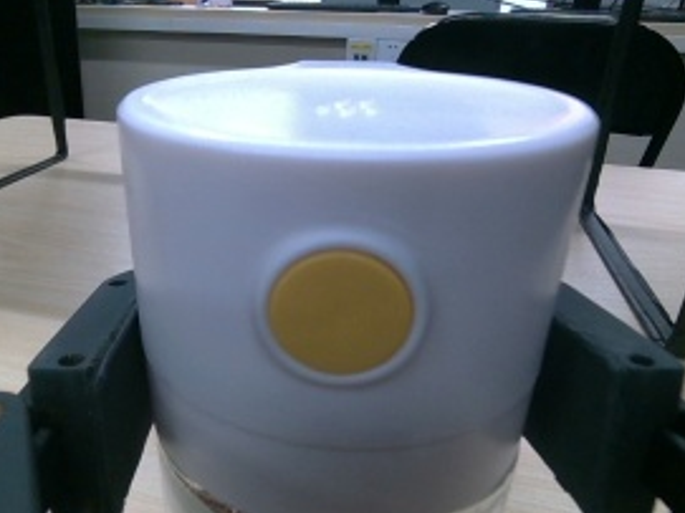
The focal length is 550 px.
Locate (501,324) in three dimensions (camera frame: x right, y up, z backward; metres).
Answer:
(0.018, -0.008, -0.064)

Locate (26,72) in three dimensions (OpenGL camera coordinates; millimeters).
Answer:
(-818, 480, -1341)

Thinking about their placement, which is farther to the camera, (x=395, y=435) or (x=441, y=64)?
(x=441, y=64)

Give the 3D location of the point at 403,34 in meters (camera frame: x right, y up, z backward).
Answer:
(0.157, 0.595, -1.506)

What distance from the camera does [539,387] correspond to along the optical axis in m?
0.086

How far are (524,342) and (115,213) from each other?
374mm

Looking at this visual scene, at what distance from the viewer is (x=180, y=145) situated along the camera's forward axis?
0.177ft

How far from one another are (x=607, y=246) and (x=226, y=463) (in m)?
0.362

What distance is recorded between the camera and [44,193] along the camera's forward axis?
41.6 cm

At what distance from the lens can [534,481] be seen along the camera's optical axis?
19.1 centimetres

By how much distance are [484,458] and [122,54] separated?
1822mm

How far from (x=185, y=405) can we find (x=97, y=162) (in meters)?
0.490

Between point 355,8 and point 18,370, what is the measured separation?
64.04 inches

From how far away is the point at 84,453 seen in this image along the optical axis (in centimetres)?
6.5

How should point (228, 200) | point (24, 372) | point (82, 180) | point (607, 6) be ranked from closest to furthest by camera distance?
point (228, 200) → point (24, 372) → point (82, 180) → point (607, 6)

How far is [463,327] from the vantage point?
61 mm

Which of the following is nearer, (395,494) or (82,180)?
(395,494)

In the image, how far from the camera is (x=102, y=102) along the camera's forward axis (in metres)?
1.697

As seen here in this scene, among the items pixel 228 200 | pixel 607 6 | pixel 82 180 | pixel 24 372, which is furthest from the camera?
pixel 607 6

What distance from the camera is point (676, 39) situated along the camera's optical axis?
1.437 metres

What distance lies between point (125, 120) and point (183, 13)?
1.696m

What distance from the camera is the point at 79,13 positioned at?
1581 mm

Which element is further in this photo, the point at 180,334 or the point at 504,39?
the point at 504,39
